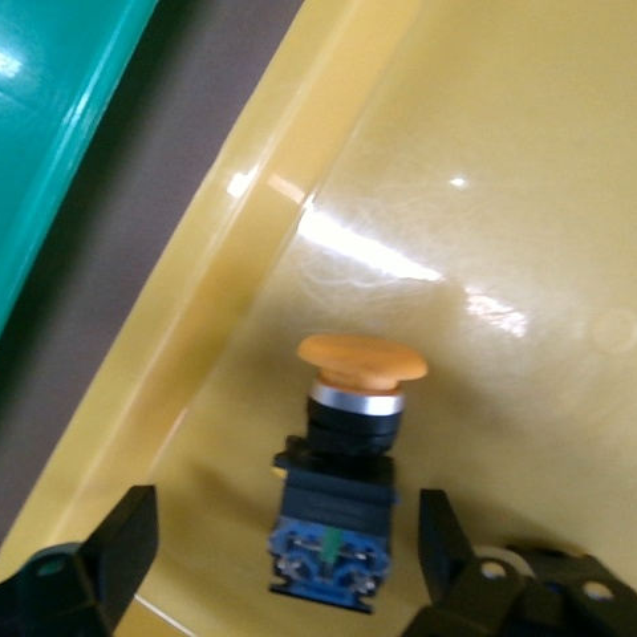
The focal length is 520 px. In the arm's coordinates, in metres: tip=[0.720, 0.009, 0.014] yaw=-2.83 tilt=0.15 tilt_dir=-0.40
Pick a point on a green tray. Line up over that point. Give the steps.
Green tray: pixel (8, 80)
Spot straight below the gripper: (292, 507)
Offset right in the picture ≈ -0.105 m
Offset up in the picture ≈ 0.148 m
Picture right, in the arm's axes = (cos(yaw), sin(yaw)) = (cos(-2.83), sin(-2.83)) = (-0.952, -0.307)
Picture up, in the arm's axes = (-sin(yaw), cos(yaw)) = (0.307, -0.952)
Move = offset right × picture right + offset up × picture up = -0.105 × (-0.952, -0.307) + 0.148 × (0.307, -0.952) = (0.145, -0.109) m
New position = tip + move = (0.720, 0.009) + (0.145, -0.109) = (0.865, -0.100) m
Length of the move = √(0.145² + (-0.109)²) = 0.181 m
Lined up before moving (within 0.02 m)? 0.181 ≥ 0.02, so no
